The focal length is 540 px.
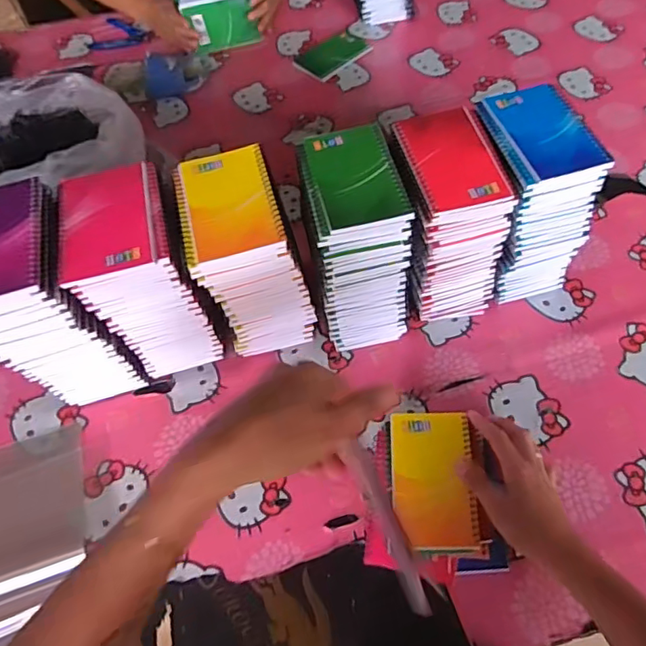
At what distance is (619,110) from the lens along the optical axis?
83.9cm

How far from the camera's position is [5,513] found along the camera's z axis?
0.63m

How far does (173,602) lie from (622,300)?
0.62 m

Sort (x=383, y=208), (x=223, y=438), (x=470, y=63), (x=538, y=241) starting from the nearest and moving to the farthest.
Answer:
(x=223, y=438)
(x=383, y=208)
(x=538, y=241)
(x=470, y=63)

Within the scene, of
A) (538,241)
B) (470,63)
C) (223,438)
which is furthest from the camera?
(470,63)

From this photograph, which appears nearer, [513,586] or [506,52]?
[513,586]

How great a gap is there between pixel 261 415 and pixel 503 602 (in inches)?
13.84

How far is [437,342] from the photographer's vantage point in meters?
0.66

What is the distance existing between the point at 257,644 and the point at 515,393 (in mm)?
370

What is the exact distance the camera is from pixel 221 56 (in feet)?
3.30

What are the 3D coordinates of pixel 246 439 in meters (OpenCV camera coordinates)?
(-0.043, 0.067, 0.320)

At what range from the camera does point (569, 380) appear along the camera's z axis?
24.45 inches

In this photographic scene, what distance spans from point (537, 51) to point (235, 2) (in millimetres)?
570

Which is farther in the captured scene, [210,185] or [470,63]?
[470,63]

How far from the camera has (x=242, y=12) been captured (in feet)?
3.31

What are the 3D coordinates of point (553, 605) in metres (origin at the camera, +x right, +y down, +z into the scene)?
(0.219, 0.266, 0.509)

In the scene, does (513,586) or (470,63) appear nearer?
(513,586)

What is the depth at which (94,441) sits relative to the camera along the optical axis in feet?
2.13

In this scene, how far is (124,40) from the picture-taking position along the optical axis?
107.0 cm

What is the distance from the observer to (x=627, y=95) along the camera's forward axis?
849 millimetres

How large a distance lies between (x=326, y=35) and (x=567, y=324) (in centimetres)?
73.2

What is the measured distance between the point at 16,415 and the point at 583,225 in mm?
689

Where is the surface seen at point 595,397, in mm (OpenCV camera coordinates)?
(318, 86, 609)
